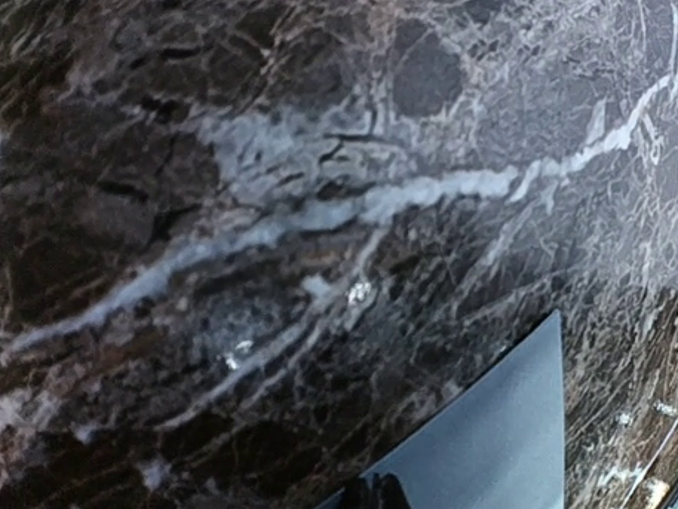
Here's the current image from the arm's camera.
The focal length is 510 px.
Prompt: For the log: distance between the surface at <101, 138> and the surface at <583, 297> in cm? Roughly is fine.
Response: 12

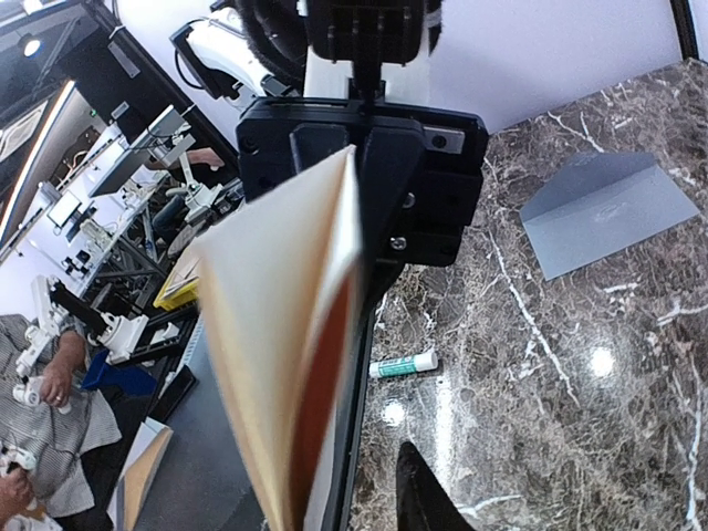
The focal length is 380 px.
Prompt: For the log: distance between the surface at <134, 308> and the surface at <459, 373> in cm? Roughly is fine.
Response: 328

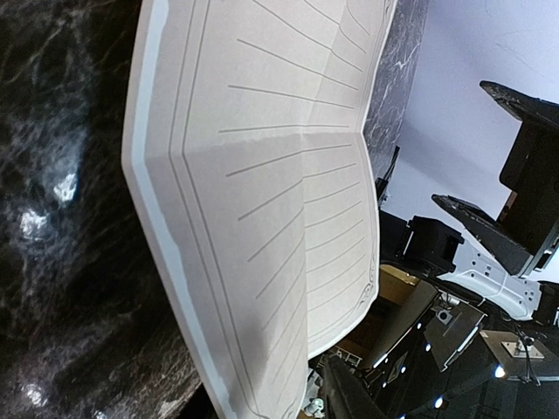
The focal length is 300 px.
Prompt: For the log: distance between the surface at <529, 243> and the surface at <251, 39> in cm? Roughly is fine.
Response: 20

